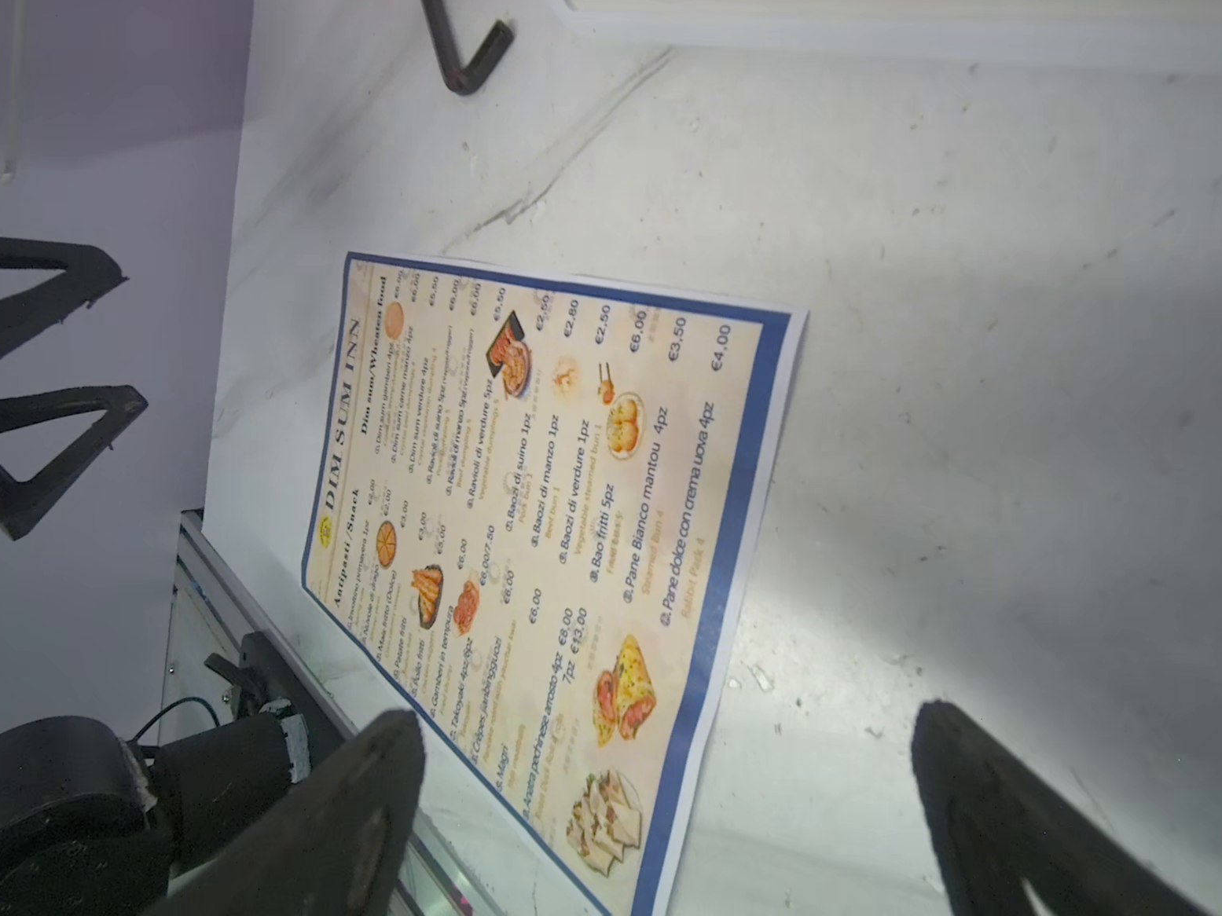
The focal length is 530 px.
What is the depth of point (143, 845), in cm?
23.9
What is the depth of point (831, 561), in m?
0.146
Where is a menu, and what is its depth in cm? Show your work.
Pixel: (553, 426)
Edges: (498, 800), (576, 279)
Apparent span = √((576 − 498)² + (800 − 279)²) = 527 px
Physical span ≈ 20.2 cm
Distance = focal length × physical span ÷ apparent span = 530 × 20.2 ÷ 527 = 20.3 cm
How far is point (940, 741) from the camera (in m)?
0.088
